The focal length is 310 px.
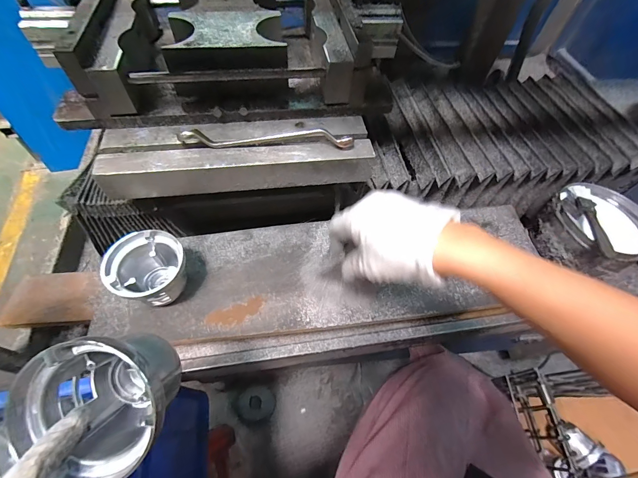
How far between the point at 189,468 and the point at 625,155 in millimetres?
895

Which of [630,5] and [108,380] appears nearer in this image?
[108,380]

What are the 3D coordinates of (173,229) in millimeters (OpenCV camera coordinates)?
(-233, -15, 491)

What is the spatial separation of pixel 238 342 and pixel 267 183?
0.29 m

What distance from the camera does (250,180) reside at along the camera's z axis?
0.40 m

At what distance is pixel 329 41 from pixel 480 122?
1.109ft

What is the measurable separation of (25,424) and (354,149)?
0.39 metres

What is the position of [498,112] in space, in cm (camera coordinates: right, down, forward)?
(34.9, -24.6, 60.1)

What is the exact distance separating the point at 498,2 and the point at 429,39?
0.18 m

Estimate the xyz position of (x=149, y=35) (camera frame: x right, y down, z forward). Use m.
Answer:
(-0.246, -0.293, 0.446)

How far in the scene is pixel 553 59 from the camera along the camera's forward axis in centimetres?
103.5

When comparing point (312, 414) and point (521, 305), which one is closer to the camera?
point (521, 305)

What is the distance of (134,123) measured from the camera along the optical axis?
395 mm

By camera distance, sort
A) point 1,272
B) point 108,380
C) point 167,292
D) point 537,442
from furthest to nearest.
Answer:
point 1,272 > point 537,442 > point 167,292 > point 108,380

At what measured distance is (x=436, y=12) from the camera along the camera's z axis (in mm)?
827

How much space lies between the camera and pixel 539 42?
1.05 metres

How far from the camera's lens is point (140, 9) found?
42.9 cm

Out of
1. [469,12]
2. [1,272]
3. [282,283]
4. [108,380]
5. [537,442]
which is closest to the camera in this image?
[108,380]

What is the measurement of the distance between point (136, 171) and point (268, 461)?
2.852 ft

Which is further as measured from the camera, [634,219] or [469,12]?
[469,12]

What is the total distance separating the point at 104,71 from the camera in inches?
13.22

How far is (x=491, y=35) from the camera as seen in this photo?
786mm

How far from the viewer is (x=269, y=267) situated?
1.590ft
